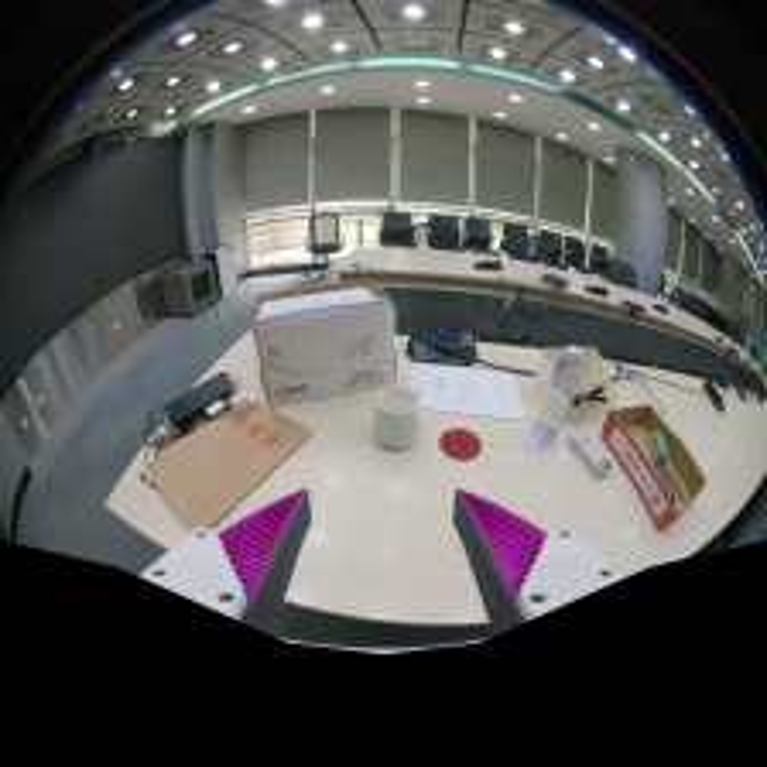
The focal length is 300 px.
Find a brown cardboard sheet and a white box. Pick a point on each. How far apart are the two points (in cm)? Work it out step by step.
Brown cardboard sheet: at (231, 460), depth ≈ 54.3 cm
White box: at (323, 344), depth ≈ 63.8 cm
Difference across the image ≈ 30.5 cm
Depth difference = 63.8 − 54.3 = 9.5 cm
Distance = √(difference across the image² + depth difference²) = √(30.5² + 9.5²) = 31.9 cm
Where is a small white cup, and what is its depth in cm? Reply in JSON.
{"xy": [398, 416], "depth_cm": 54.0}
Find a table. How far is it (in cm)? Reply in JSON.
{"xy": [361, 515], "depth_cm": 46.8}
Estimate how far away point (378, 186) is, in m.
4.21
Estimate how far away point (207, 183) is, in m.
3.01
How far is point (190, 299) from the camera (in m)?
3.11
